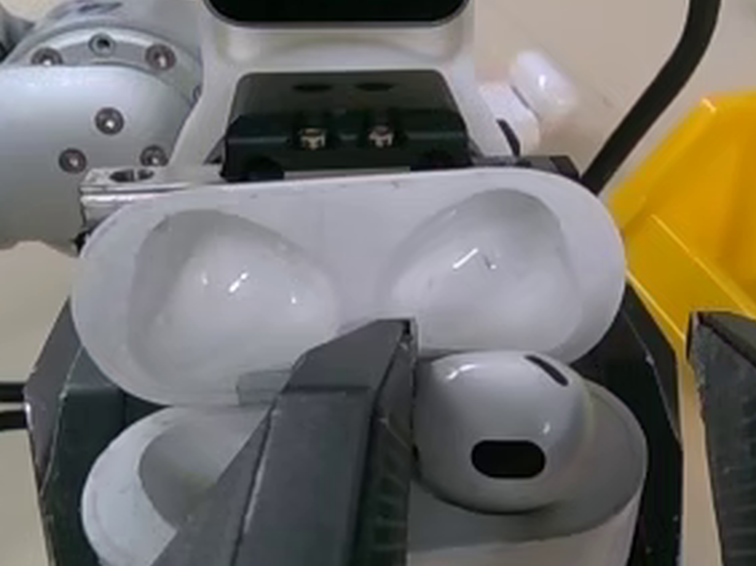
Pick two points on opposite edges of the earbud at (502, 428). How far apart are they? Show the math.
Physical size ~ 1.6 cm
Edges: (502, 352), (502, 511)
Size in the image = 511 - 352 = 159 px
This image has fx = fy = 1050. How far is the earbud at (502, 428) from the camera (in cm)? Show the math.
Depth = focal length * physical size / size in the image = 1050 * 1.6 / 159 = 10.6 cm
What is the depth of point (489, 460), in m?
0.106
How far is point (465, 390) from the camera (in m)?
0.103
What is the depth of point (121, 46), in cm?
22.2
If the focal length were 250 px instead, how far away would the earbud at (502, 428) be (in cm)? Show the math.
Depth = focal length * physical size / size in the image = 250 * 1.6 / 159 = 2.5 cm
